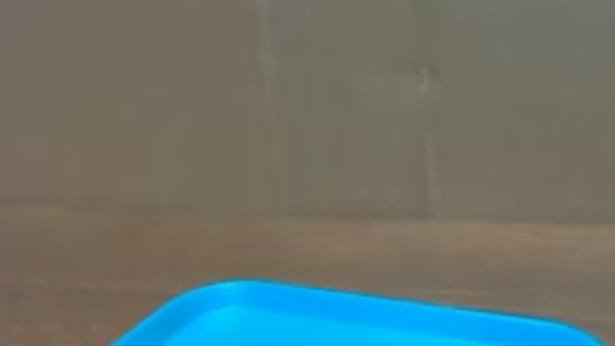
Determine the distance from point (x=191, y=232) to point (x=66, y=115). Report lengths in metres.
0.191 metres.
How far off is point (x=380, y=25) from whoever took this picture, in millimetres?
614 millimetres.
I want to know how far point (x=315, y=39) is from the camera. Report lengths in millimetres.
639 millimetres.
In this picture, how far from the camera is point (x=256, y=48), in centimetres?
66.3 centimetres.
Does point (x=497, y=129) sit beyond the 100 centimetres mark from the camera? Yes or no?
No.
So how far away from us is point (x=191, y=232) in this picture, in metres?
0.683 metres.
